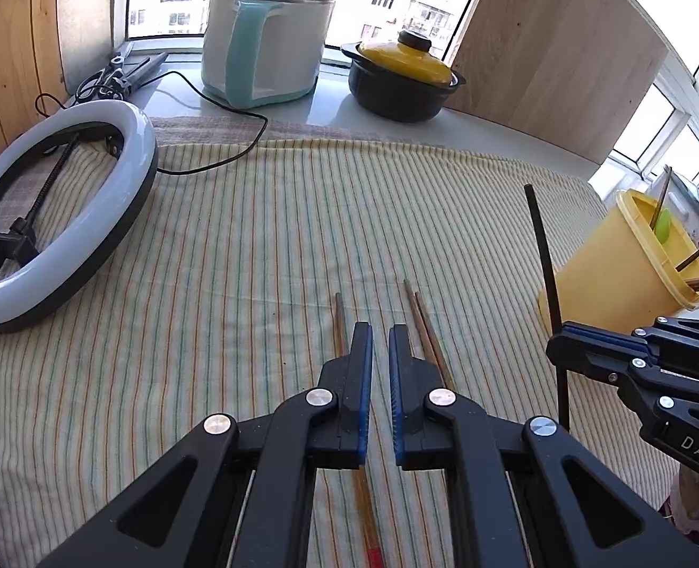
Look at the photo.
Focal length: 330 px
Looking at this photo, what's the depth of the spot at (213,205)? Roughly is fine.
0.25 m or so.
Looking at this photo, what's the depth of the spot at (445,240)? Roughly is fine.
0.30 m or so.
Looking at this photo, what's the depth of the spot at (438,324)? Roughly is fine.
0.25 m or so.
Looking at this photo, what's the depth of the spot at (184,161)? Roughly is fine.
0.27 m or so.
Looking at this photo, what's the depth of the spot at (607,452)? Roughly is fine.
0.21 m or so.
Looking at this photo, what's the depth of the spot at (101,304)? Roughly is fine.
0.18 m or so.
